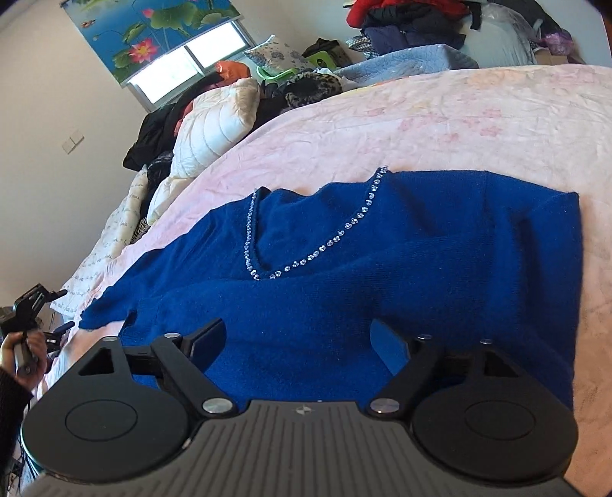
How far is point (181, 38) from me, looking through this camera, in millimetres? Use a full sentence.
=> In camera coordinates, point (181, 38) has a depth of 1622 millimetres.
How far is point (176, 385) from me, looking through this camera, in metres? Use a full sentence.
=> The depth of point (176, 385) is 0.064 metres.
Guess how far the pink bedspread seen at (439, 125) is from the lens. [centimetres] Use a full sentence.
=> Relative to the camera, the pink bedspread seen at (439, 125) sits at a depth of 26.0 centimetres.
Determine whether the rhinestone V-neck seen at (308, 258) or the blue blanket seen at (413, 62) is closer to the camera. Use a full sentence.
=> Between the rhinestone V-neck seen at (308, 258) and the blue blanket seen at (413, 62), the one that comes first in depth is the rhinestone V-neck.
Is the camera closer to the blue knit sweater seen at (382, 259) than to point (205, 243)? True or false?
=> true
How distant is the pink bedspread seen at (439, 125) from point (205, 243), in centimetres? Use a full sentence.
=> Point (205, 243) and the pink bedspread seen at (439, 125) sit about 31.6 centimetres from each other.
